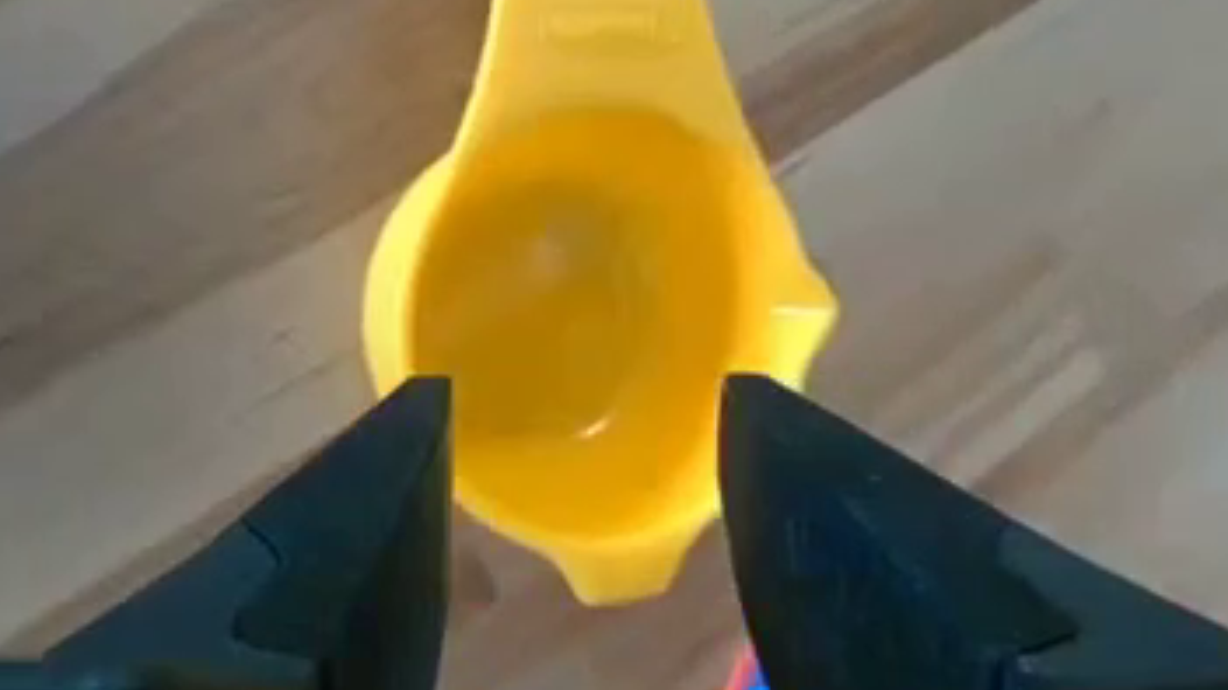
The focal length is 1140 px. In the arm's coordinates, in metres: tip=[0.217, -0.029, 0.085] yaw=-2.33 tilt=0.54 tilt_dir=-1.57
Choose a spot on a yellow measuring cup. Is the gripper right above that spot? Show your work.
Yellow measuring cup: at (596, 278)
Where the gripper would land: (338, 350)
Error right in the image ≈ 0.043 m
Error up in the image ≈ 0.012 m
Image right, in the arm's axes = (cos(yaw), sin(yaw)) = (cos(-2.33), sin(-2.33)) = (-0.688, -0.725)
Image up, in the arm's axes = (-sin(yaw), cos(yaw)) = (0.725, -0.688)
Move = error right · image right + error up · image up = 0.043 · (-0.688, -0.725) + 0.012 · (0.725, -0.688) = (-0.021, -0.039) m
Goal = tip + move = (0.217, -0.029) + (-0.021, -0.039) = (0.196, -0.068) m
Length of the move = √((-0.021)² + (-0.039)²) = 0.044 m
Lined up (within 0.02 m)? 0.044 ≥ 0.02, so no
